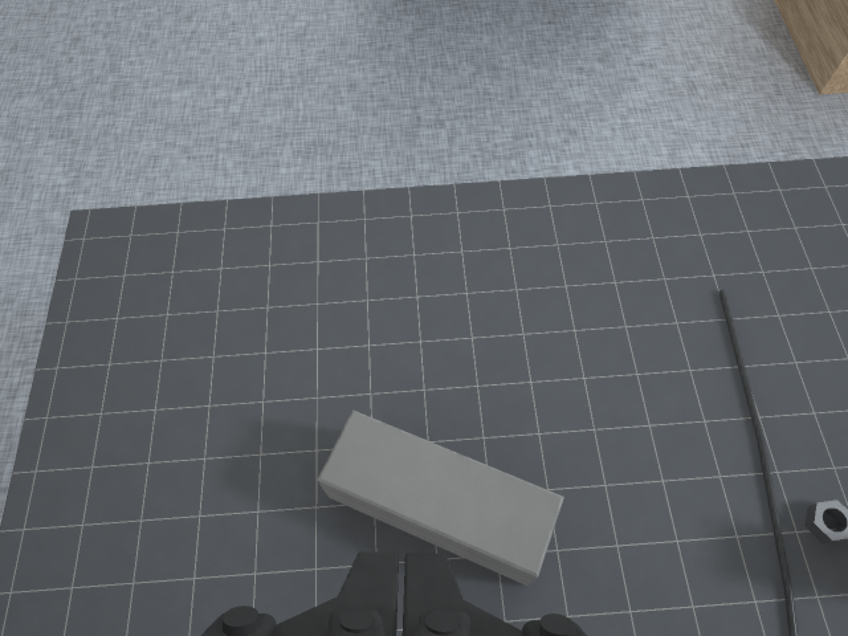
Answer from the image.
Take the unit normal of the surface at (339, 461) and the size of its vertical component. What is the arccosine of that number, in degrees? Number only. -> 0
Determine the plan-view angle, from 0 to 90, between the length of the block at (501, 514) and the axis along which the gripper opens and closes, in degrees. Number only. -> 22
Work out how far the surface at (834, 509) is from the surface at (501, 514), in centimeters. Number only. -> 15
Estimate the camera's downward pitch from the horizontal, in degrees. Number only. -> 62
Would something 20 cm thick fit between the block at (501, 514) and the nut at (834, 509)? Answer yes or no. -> no
